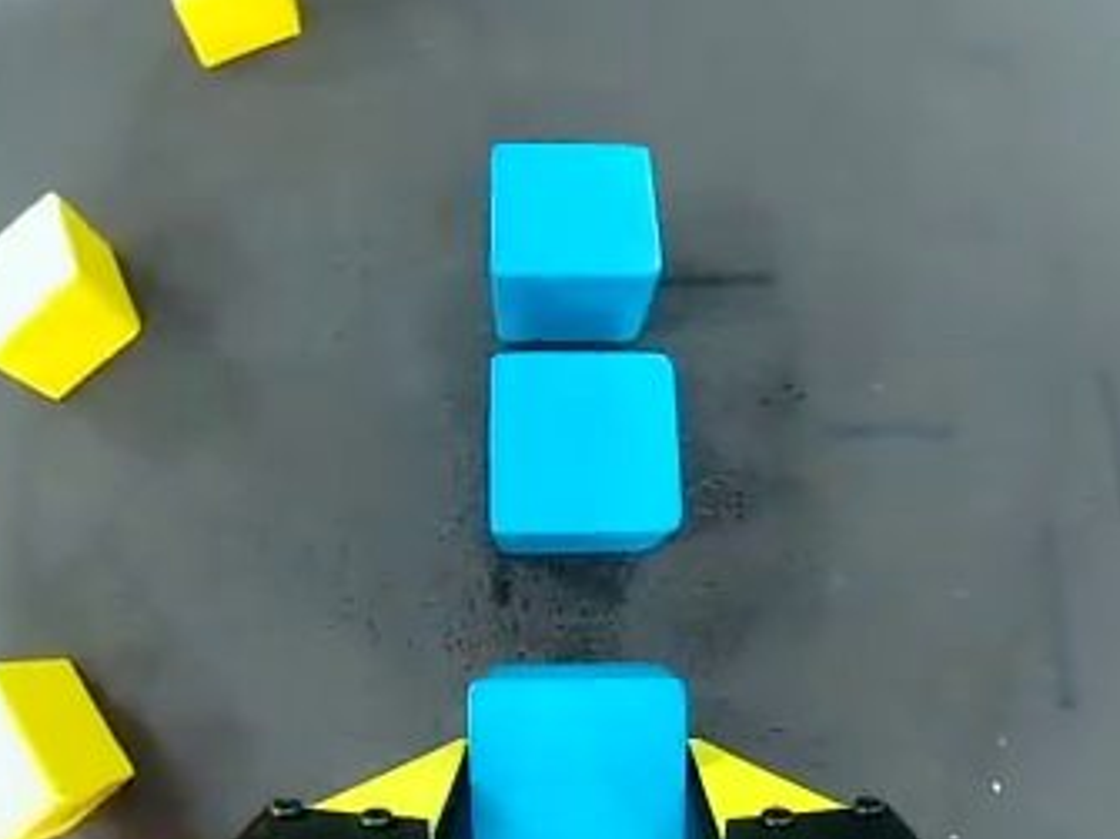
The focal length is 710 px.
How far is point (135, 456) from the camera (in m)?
0.130
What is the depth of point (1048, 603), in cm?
13.6
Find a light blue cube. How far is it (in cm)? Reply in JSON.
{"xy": [586, 419], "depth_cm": 10.8}
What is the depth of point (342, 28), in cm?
15.6
